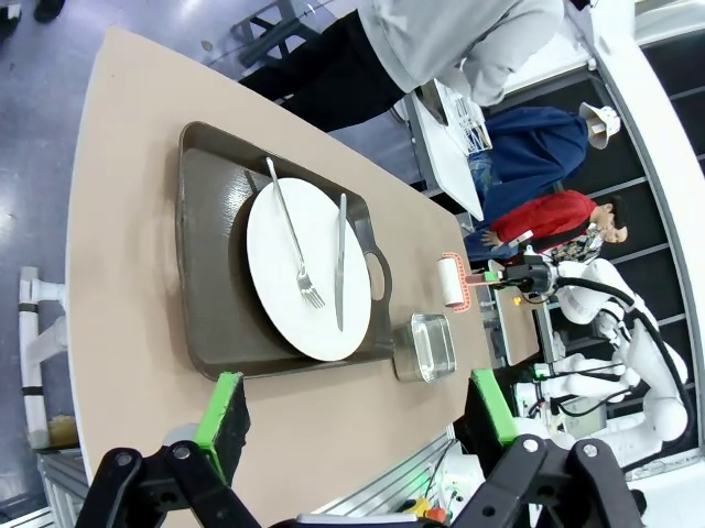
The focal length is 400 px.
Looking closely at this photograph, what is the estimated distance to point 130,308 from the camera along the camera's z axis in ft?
1.054

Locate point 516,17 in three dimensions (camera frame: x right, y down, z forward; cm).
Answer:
(39.1, -60.2, 76.1)

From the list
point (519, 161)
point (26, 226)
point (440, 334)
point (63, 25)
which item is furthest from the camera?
point (519, 161)

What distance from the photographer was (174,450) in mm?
96

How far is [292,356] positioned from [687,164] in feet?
17.132

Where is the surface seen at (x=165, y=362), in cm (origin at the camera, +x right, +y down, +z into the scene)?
(-17.3, 8.6, 33.8)

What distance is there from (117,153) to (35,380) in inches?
33.95

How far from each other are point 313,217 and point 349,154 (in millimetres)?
251

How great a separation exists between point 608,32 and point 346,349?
217.06 inches

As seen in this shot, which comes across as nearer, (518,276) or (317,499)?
(317,499)

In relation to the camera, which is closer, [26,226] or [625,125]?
[26,226]

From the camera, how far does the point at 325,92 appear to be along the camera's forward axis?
1.082 m

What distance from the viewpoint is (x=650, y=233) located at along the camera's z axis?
12.935 ft

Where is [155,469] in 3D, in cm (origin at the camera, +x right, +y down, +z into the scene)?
(-5.4, 5.5, 9.2)

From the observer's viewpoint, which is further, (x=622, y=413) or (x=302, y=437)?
(x=622, y=413)

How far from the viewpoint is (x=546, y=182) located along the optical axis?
174.1cm

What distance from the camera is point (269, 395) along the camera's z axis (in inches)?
17.07

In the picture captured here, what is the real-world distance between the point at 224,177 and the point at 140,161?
0.115 metres

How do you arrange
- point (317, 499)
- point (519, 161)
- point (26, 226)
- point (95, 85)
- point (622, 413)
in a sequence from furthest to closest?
point (622, 413) → point (519, 161) → point (26, 226) → point (317, 499) → point (95, 85)

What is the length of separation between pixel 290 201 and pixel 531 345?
8.563 ft

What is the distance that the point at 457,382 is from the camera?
922 millimetres

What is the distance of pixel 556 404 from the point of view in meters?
2.016

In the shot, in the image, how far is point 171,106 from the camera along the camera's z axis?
415 mm
